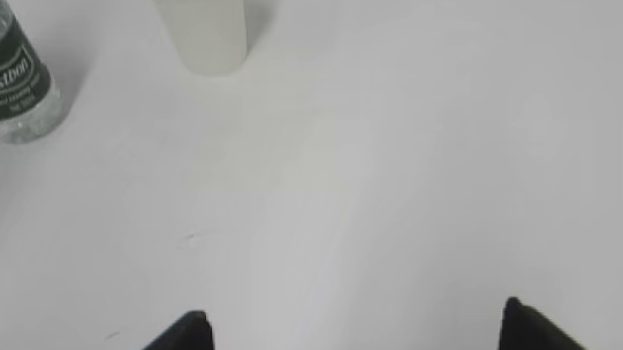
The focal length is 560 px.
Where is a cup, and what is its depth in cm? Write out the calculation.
Position in the image: (199, 6)
Opposite edges: (164, 24), (245, 20)
Span in the image = √((245 - 164)² + (24 - 20)²) = 81 px
Physical span ≈ 5.4 cm
Distance from the camera = focal length · physical span / span in the image = 560 · 5.4 / 81 = 37.3 cm
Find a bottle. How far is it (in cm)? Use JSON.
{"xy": [28, 109], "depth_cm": 37.5}
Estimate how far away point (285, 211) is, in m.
0.374
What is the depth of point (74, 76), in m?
0.421
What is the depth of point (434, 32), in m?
0.451
